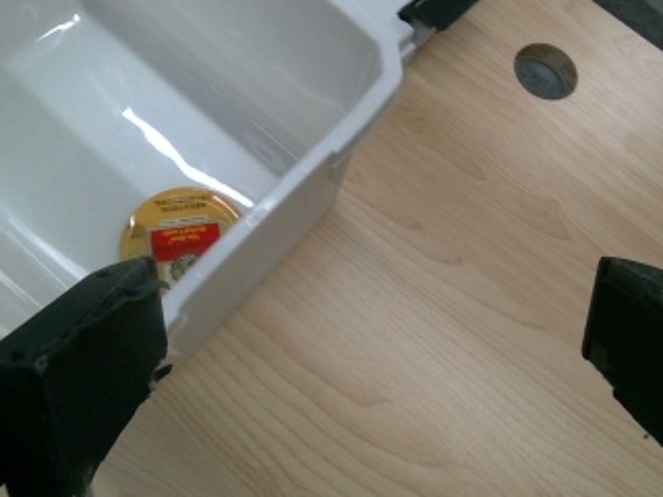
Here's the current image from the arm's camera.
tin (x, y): [179, 235]
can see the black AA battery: NO
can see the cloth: NO
